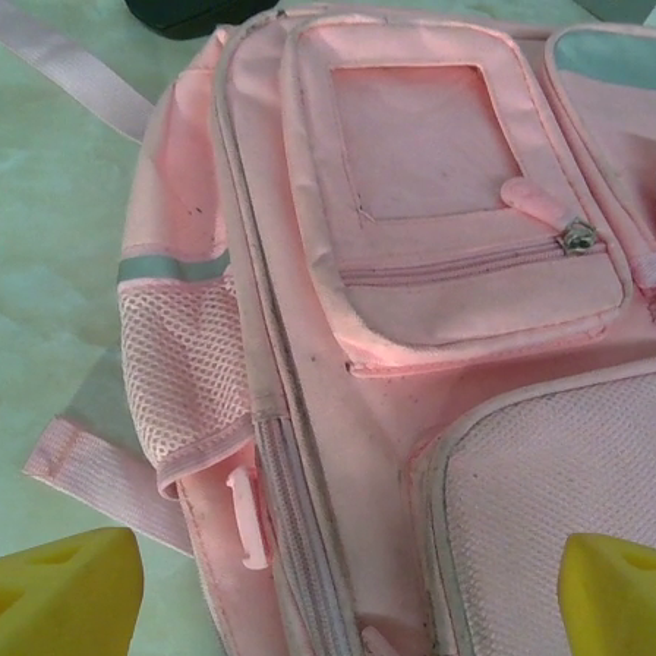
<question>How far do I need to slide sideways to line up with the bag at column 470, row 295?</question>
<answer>right 4.1 centimeters</answer>
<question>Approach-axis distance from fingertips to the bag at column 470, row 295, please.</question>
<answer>11.9 centimeters</answer>
